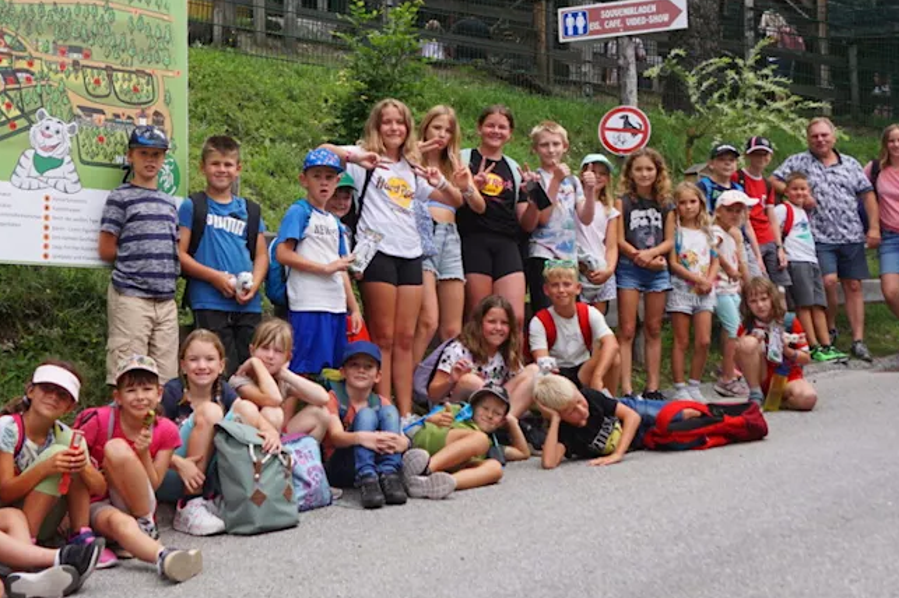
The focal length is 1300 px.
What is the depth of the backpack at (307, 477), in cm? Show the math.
Opposite edges: (298, 435), (316, 508)
Real size ≈ 35.8 cm
Size in the image = √((316 - 298)² + (508 - 435)²) = 75 px
Distance from the camera = focal length · real size / size in the image = 1300 · 35.8 / 75 = 620.5 cm
